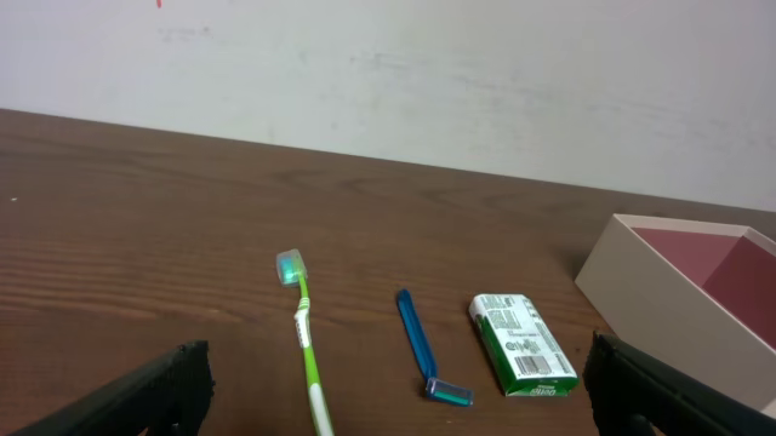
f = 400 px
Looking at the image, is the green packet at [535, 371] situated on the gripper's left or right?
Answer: right
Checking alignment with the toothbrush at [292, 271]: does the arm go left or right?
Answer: left
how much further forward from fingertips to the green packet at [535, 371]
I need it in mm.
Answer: 137 mm
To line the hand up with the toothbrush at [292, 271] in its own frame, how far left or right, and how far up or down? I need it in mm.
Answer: left 86 mm, then down 121 mm
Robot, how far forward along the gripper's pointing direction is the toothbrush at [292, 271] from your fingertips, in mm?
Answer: 219 mm
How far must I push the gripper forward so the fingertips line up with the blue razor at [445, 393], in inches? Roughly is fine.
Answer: 5 in
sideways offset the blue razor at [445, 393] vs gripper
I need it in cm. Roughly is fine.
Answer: right 4 cm
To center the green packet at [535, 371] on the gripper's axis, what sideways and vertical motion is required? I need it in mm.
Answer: right 105 mm, then down 153 mm
